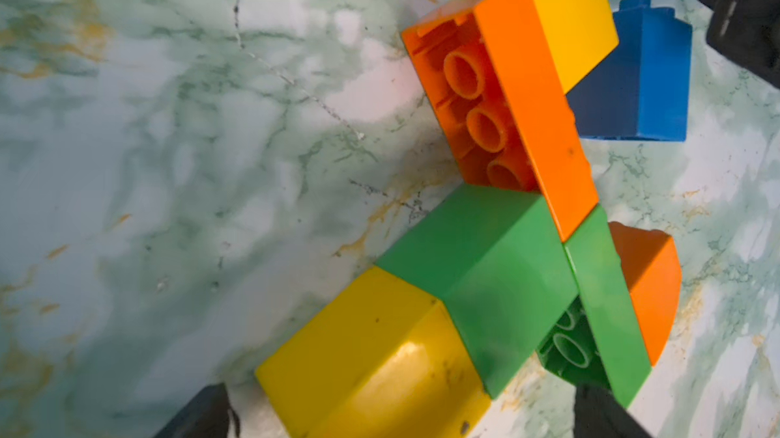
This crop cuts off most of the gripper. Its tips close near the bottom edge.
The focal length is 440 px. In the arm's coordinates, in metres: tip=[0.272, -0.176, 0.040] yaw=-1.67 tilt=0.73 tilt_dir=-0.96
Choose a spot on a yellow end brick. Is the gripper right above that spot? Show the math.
Yellow end brick: at (369, 404)
Where the gripper would land: (392, 409)
Offset right in the picture ≈ -0.006 m
Offset up in the picture ≈ 0.003 m
Picture right, in the arm's axes = (cos(yaw), sin(yaw)) = (cos(-1.67), sin(-1.67)) = (-0.099, -0.995)
Picture up, in the arm's axes = (-sin(yaw), cos(yaw)) = (0.995, -0.099)
Move = offset right · picture right + offset up · picture up = -0.006 · (-0.099, -0.995) + 0.003 · (0.995, -0.099) = (0.004, 0.006) m
New position = tip + move = (0.272, -0.176) + (0.004, 0.006) = (0.276, -0.170) m
Length of the move = √(0.004² + 0.006²) = 0.007 m
Lined up (within 0.02 m)? 0.007 < 0.02, so yes
